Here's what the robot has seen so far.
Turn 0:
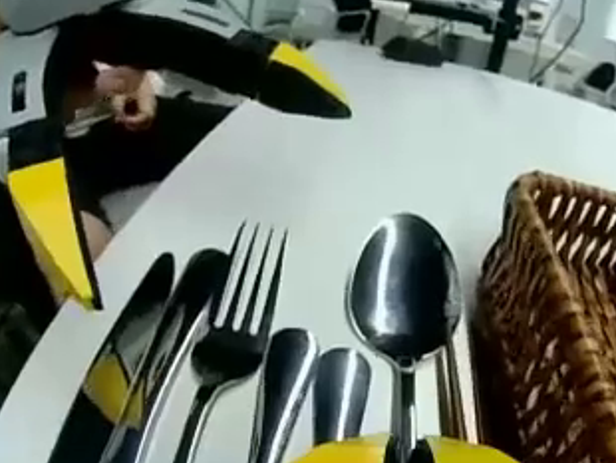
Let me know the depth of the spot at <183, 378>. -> 5.3 inches
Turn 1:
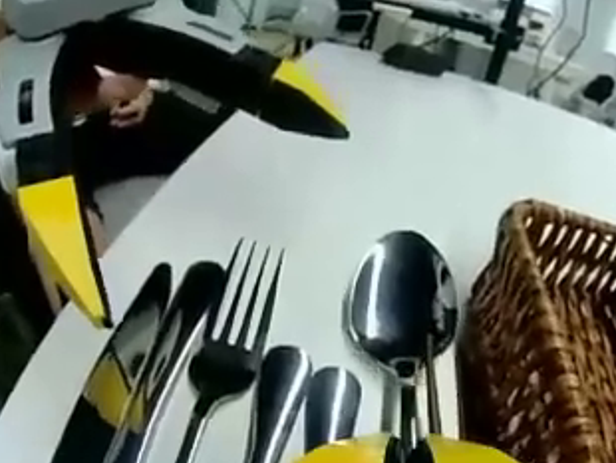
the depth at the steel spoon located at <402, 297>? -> 6.7 inches
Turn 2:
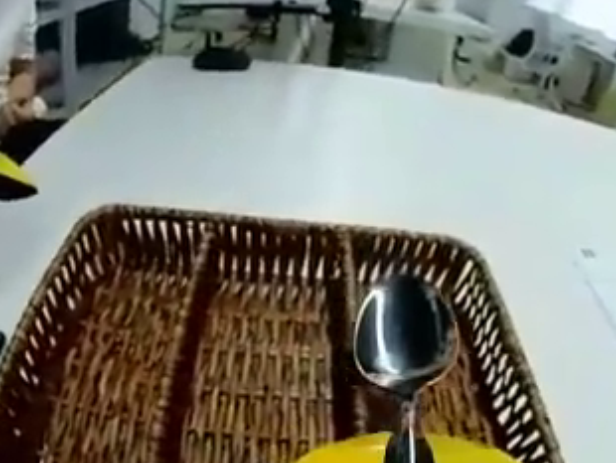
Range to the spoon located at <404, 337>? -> 4.5 inches
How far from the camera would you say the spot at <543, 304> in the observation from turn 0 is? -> 4.4 inches
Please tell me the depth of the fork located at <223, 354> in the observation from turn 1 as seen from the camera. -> 6.0 inches
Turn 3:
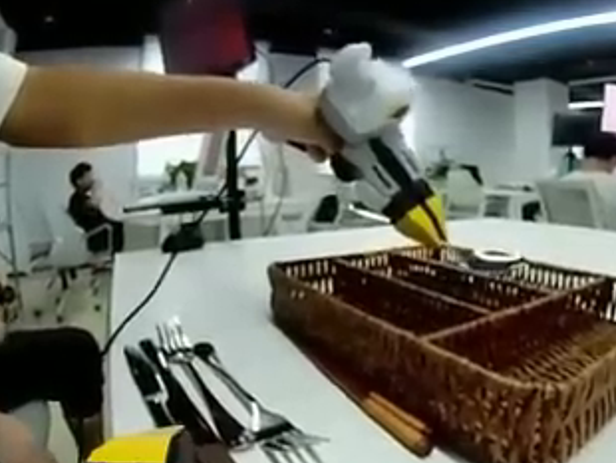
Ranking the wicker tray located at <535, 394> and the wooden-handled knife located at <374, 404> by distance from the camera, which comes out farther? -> The wooden-handled knife
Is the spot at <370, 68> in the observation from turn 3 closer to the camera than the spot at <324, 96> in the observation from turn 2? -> Yes
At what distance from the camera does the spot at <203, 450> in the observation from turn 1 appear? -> 4.8 inches
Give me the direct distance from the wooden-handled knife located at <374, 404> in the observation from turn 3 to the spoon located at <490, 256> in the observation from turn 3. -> 12.2 inches
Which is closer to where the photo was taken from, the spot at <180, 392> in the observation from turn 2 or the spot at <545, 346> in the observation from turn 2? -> The spot at <180, 392> in the observation from turn 2
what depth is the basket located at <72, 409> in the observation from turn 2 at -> 7.3 inches
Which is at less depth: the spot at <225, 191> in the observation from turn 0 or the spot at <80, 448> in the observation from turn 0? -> The spot at <80, 448> in the observation from turn 0
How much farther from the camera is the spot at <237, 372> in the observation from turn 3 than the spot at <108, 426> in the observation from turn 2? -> 5.8 inches
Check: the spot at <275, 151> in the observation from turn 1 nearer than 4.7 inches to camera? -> No
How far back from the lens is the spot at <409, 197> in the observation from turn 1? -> 10.6 inches
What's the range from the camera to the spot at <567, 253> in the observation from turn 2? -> 13.1 inches
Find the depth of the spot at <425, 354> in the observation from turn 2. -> 4.4 inches
